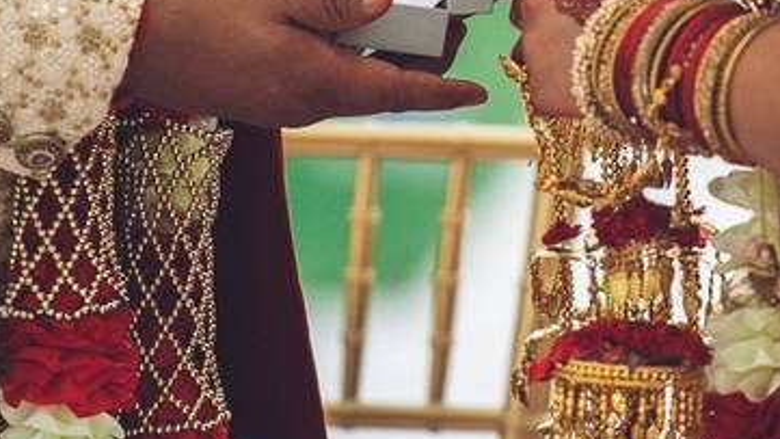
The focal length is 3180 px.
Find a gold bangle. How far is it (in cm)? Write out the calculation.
Position in the image: (724, 85)
Edge pixels: (709, 148), (740, 18)
Span in the image = √((740 - 709)² + (148 - 18)²) = 134 px
Real span ≈ 6.9 cm
Depth = focal length × real span / span in the image = 3180 × 6.9 / 134 = 163.7 cm
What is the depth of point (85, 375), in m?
1.726
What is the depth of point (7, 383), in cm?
172.7
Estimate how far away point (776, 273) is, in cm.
172.3
